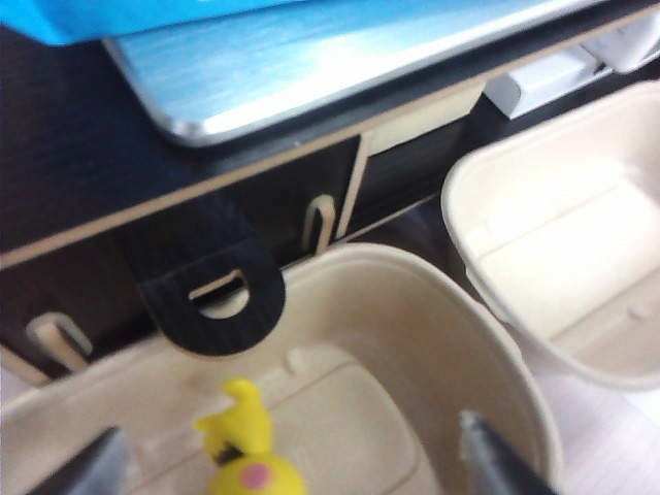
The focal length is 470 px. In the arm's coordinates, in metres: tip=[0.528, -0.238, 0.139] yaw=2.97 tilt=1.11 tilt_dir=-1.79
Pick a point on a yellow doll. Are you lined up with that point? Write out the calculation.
Yellow doll: at (246, 454)
Going straight down, the gripper lands at: (286, 481)
Offset right in the picture: about -0.013 m
Offset up in the picture: about 0.009 m
Picture right, in the arm's axes = (cos(yaw), sin(yaw)) = (cos(2.97), sin(2.97)) = (-0.985, 0.171)
Picture up, in the arm's axes = (-sin(yaw), cos(yaw)) = (-0.171, -0.985)
Move = offset right * picture right + offset up * picture up = -0.013 * (-0.985, 0.171) + 0.009 * (-0.171, -0.985) = (0.011, -0.011) m
Target = tip + move = (0.528, -0.238) + (0.011, -0.011) = (0.539, -0.249) m
Distance to move = sqrt(0.011^2 + (-0.011)^2) = 0.016 m
Lined up (within 0.02 m)? 0.016 < 0.02, so yes
